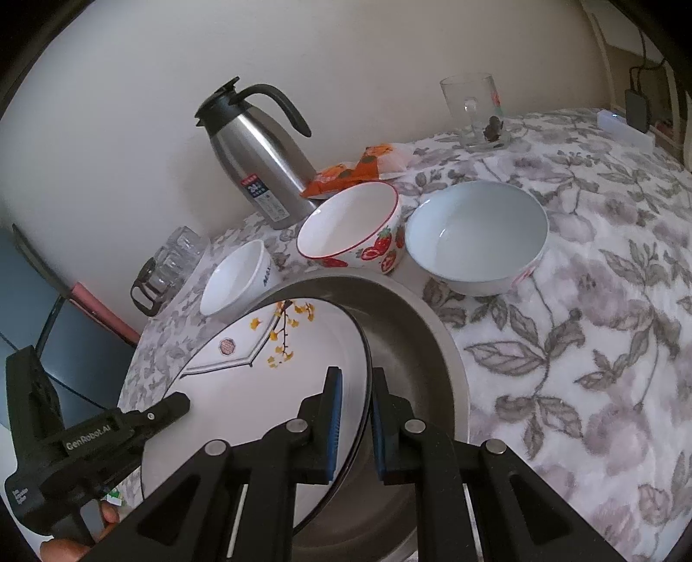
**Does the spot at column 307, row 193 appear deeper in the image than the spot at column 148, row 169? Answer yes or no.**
No.

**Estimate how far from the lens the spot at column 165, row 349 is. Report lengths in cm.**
44.3

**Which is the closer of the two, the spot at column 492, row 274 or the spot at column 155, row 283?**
spot at column 492, row 274

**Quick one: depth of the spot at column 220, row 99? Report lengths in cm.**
27.7

